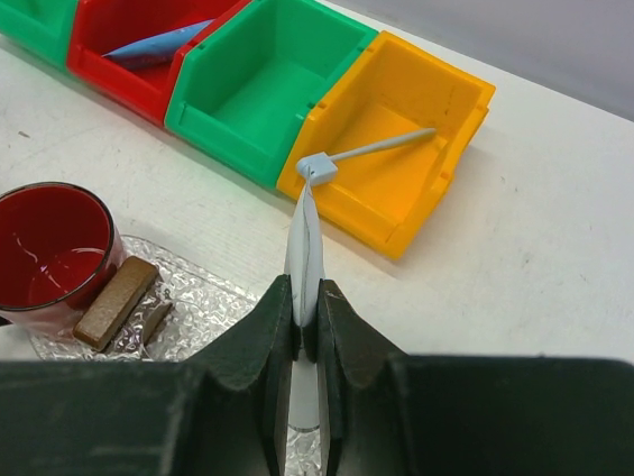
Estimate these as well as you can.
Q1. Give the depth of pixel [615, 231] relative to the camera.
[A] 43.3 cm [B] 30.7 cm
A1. [A] 43.3 cm

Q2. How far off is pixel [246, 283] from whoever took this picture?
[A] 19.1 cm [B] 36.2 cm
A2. [B] 36.2 cm

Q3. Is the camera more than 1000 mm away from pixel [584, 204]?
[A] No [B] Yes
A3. [A] No

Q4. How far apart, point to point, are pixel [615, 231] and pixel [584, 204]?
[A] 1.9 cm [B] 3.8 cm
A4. [B] 3.8 cm

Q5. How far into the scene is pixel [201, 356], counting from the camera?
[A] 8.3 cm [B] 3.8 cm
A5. [A] 8.3 cm

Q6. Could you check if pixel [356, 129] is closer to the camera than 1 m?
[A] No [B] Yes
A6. [B] Yes

